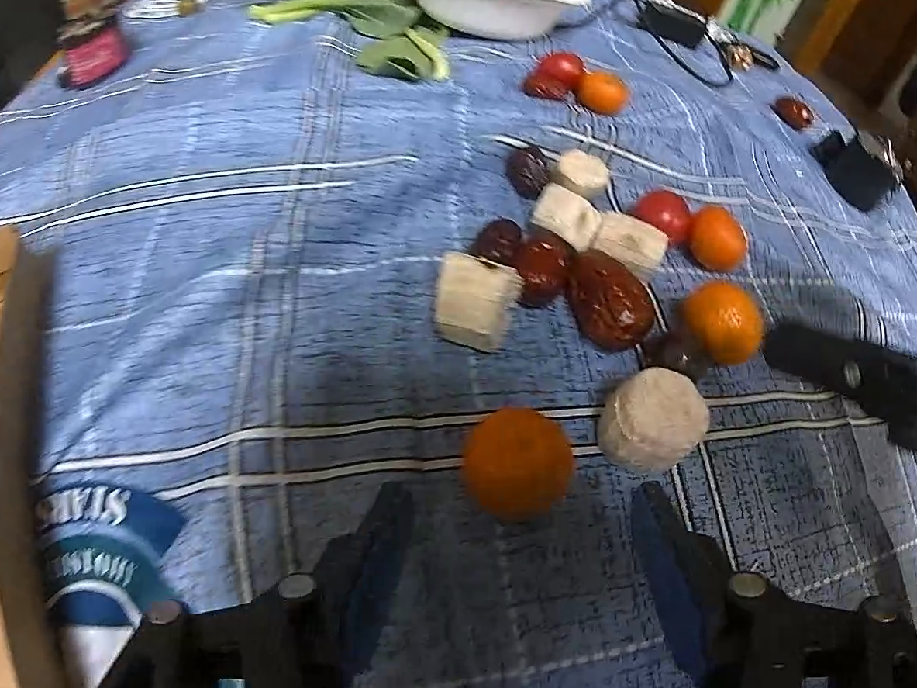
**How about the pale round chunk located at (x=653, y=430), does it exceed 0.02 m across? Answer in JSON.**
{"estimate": true}

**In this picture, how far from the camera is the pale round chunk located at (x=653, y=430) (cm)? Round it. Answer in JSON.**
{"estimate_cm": 15}

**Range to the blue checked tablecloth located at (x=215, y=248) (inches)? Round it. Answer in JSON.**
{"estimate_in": 7}

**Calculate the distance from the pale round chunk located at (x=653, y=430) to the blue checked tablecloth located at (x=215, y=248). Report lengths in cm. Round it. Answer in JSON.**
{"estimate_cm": 19}

